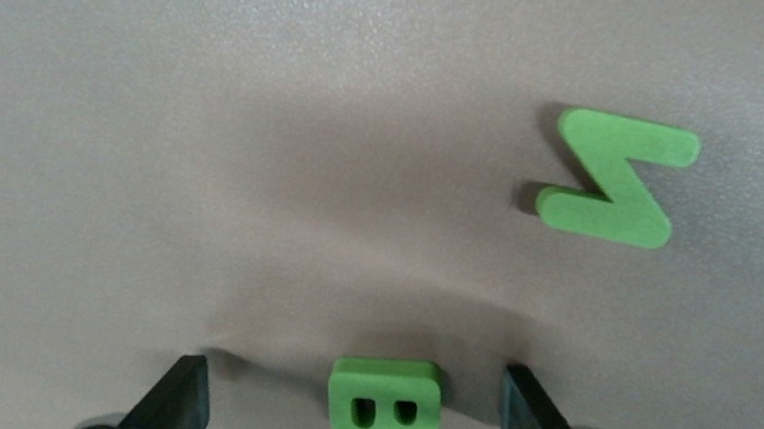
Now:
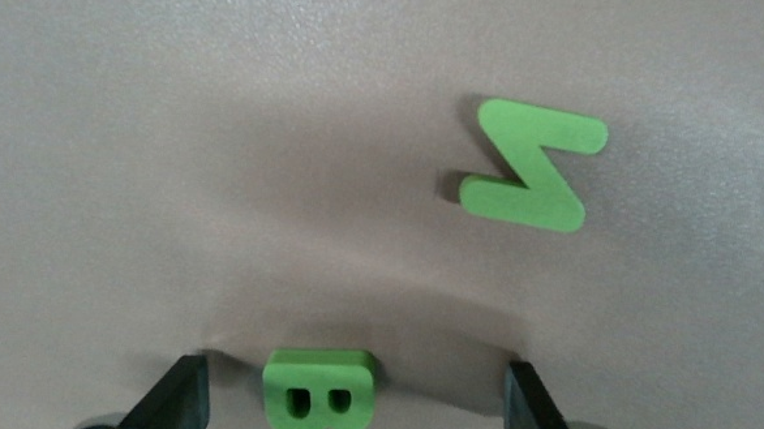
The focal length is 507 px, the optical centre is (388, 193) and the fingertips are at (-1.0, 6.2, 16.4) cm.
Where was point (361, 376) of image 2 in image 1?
[428, 389]
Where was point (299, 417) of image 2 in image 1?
[363, 427]
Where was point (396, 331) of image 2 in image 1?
[465, 344]
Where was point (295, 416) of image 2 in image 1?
[359, 426]
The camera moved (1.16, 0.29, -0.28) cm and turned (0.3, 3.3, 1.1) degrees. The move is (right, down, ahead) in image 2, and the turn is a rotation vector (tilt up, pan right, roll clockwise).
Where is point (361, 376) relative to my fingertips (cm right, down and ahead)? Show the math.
Same point in image 1: (428, 389)
Lens distortion: small
Corrected for the turn = (428, 389) rotated by (-0.3, -3.3, -1.1) degrees = (403, 391)
Parallax in x = 403 - 361 = 42 px
Pixels from centre = 403 - 388 = 15 px
Depth = (focal length * move right - pixels from centre * move ahead) / parallax = (507 * 1.16 - 15 * (-0.28)) / 42 = (588.12 - (-4.2)) / 42 = 592.32 / 42 = 14.1 cm
Right of the camera = (x - centre x) * depth / focal length = (361 - 388) * 14.1 / 507 = -0.8 cm
Down from the camera = (y - centre y) * depth / focal length = (376 - 193) * 14.1 / 507 = 5.1 cm
Offset = (right, down, depth) - fingertips = (-0.8, 5.1, 14.1) - (-1.0, 6.2, 16.4) = (0.2, -1.1, -2.3) cm
Between the fingers? maybe
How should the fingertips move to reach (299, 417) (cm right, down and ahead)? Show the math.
Same point in image 1: (363, 427)
Lens distortion: small
Corrected for the turn = (363, 427) rotated by (-0.3, -3.3, -1.1) degrees = (338, 432)
Parallax in x = 338 - 299 = 39 px
Pixels from centre = 338 - 388 = -50 px
Depth = (focal length * move right - pixels from centre * move ahead) / parallax = (507 * 1.16 - (-50) * (-0.28)) / 39 = (588.12 - 14) / 39 = 574.12 / 39 = 14.7 cm
Right of the camera = (x - centre x) * depth / focal length = (299 - 388) * 14.7 / 507 = -2.6 cm
Down from the camera = (y - centre y) * depth / focal length = (417 - 193) * 14.7 / 507 = 6.5 cm
Offset = (right, down, depth) - fingertips = (-2.6, 6.5, 14.7) - (-1.0, 6.2, 16.4) = (-1.6, 0.3, -1.7) cm
Between the fingers? yes
